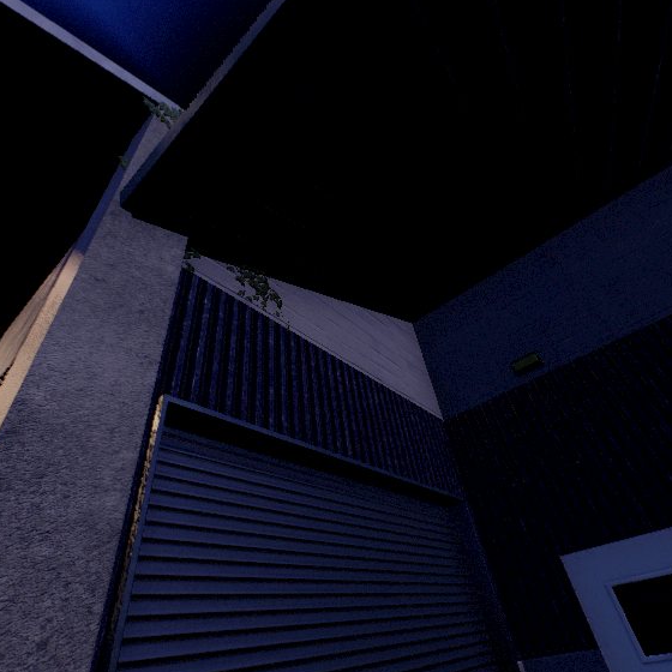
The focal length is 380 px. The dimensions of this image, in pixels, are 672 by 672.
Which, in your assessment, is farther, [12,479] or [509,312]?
[509,312]

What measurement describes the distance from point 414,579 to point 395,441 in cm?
165

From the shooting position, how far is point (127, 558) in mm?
2254

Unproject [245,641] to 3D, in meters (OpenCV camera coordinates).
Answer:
(-0.62, 2.13, 2.71)

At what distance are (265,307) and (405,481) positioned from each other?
2.82 meters

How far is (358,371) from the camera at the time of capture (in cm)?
562

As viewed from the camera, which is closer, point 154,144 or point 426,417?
point 154,144

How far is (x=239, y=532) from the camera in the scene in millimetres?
3104

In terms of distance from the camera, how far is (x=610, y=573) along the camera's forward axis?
4.79 m

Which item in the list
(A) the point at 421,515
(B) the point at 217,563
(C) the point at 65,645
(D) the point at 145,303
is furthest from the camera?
(A) the point at 421,515

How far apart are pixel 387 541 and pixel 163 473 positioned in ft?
9.09

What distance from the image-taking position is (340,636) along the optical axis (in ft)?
10.8

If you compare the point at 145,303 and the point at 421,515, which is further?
the point at 421,515

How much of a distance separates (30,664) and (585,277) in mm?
7855

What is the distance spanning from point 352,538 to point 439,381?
4.30m

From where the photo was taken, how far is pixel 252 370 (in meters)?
3.91

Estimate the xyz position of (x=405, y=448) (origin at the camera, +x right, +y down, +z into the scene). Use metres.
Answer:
(1.01, 1.63, 5.51)

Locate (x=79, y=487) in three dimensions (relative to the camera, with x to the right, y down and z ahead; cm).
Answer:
(-136, 81, 212)

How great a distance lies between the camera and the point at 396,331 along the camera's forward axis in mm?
7750

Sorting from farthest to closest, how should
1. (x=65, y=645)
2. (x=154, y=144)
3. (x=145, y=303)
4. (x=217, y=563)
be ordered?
(x=154, y=144), (x=145, y=303), (x=217, y=563), (x=65, y=645)

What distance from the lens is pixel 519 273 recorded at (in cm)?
750

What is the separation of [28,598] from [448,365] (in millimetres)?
6988

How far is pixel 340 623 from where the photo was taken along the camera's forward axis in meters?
3.38
